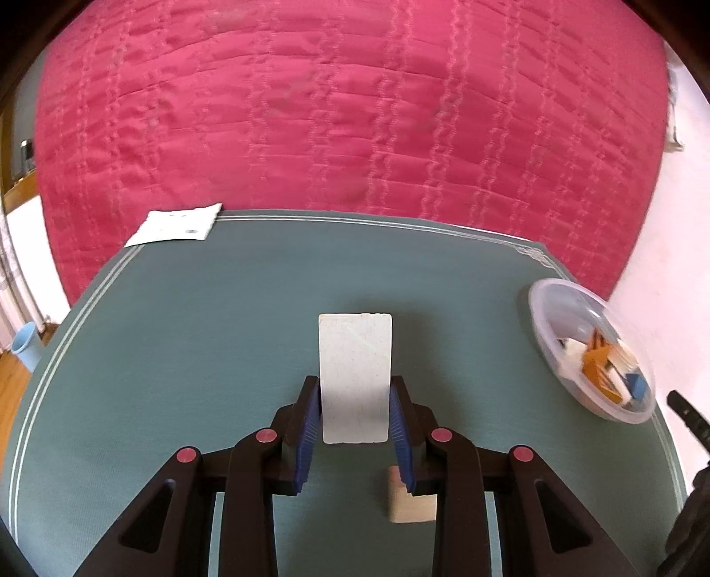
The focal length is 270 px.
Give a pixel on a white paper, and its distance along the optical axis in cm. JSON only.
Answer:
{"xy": [178, 223], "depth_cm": 34.7}

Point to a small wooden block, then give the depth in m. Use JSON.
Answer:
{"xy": [410, 504], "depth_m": 0.126}

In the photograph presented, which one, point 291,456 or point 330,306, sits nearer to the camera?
point 291,456

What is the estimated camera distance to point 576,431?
173 mm

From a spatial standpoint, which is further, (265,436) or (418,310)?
(418,310)

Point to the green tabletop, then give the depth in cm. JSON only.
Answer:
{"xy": [178, 333], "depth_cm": 20.9}

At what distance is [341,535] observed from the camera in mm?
117

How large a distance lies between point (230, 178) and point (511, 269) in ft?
1.538

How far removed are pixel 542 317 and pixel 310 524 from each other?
27.0cm

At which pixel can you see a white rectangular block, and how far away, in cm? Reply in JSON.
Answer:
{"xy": [356, 377], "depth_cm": 10.8}

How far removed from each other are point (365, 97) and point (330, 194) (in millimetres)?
172

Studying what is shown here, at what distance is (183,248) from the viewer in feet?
1.020

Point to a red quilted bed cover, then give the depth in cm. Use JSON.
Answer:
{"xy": [356, 110], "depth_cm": 33.5}

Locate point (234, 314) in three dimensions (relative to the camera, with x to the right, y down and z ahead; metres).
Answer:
(-0.114, 0.002, 0.237)

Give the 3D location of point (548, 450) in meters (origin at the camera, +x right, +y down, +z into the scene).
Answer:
(0.156, 0.113, 0.161)

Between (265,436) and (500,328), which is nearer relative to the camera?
(265,436)

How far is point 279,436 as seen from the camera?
73mm

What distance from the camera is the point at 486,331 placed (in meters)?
0.260

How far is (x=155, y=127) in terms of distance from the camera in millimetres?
284

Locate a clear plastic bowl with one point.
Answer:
(550, 310)

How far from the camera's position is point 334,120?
34.3cm

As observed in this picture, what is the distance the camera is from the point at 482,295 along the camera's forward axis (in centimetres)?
30.7

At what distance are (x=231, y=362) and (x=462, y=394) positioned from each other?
18.5 cm
